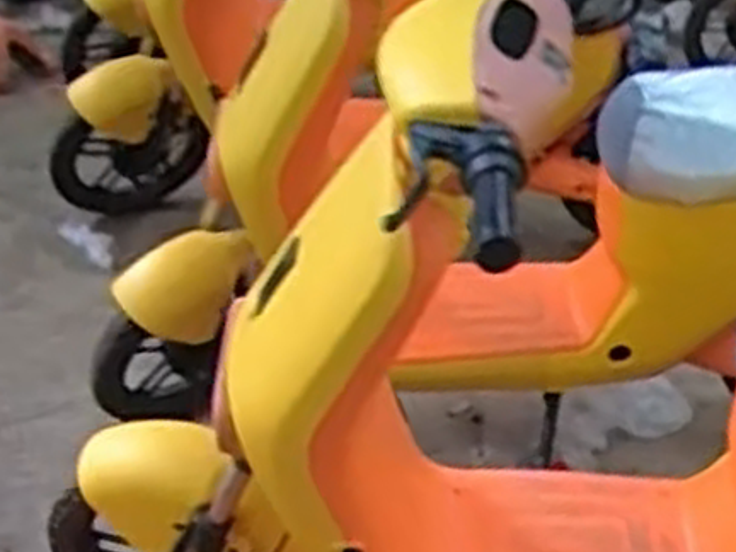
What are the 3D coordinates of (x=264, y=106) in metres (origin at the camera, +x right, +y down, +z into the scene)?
(-0.128, -0.213, 1.664)

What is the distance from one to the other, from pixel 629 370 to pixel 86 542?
0.876 m

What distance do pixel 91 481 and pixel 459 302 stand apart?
65.2 cm

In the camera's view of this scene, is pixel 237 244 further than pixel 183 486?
Yes

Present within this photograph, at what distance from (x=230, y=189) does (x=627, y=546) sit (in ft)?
2.320

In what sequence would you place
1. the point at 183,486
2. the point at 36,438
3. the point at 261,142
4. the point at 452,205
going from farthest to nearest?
the point at 36,438
the point at 261,142
the point at 183,486
the point at 452,205

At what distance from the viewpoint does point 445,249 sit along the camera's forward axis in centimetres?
118.7

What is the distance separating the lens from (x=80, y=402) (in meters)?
2.040

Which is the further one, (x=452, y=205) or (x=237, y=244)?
(x=237, y=244)

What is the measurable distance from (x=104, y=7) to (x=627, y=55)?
0.908 m

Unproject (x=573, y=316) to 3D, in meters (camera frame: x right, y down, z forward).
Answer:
(0.320, 0.062, 1.971)

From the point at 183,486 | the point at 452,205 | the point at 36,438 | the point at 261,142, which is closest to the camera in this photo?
the point at 452,205

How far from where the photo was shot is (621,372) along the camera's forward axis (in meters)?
1.994

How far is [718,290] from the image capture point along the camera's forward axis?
6.133 ft

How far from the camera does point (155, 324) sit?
186.6 cm

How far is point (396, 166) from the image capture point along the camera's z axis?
1155 mm

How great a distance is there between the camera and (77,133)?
6.829 feet

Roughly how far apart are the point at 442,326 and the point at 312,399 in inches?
26.25

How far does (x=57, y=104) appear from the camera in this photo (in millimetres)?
2338

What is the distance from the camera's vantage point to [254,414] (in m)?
1.336

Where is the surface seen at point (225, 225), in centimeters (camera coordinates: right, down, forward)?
(-19.5, -6.8, 181.2)

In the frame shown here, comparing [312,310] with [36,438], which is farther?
[36,438]

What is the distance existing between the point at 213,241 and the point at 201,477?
0.462 metres
